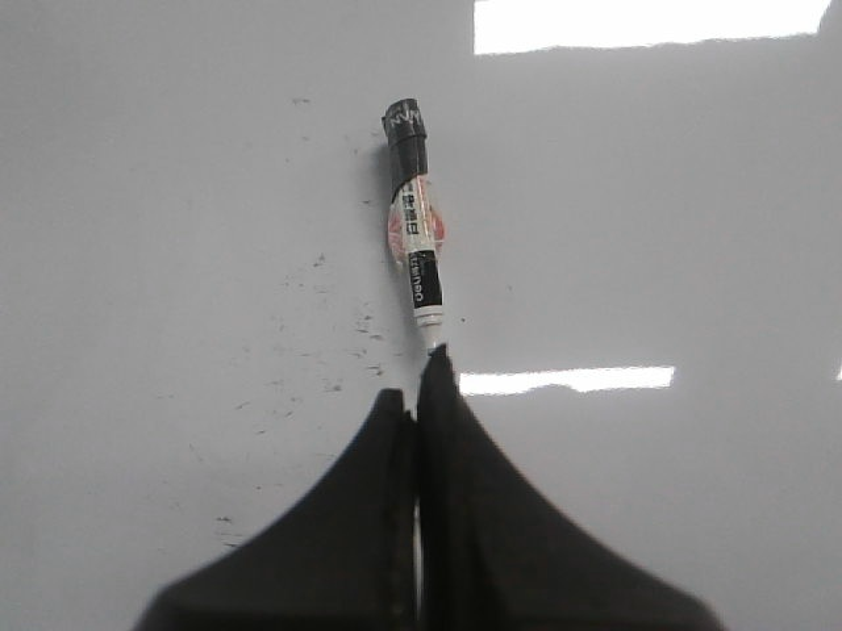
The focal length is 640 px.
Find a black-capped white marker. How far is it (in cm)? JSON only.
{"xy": [415, 225], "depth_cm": 32.2}
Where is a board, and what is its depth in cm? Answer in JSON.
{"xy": [158, 197], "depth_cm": 34.8}
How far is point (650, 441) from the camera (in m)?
0.328
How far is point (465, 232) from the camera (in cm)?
34.8
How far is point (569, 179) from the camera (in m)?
0.355
